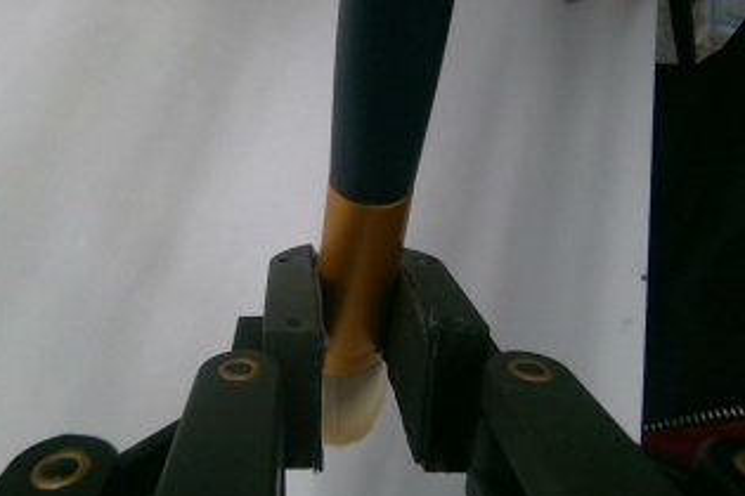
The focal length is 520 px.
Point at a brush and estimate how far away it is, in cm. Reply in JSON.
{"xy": [393, 29], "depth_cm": 6.1}
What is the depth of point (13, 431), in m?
0.17
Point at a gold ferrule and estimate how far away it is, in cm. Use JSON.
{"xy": [365, 227], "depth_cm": 8.4}
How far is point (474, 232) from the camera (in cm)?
19.4
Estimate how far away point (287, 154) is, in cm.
20.0
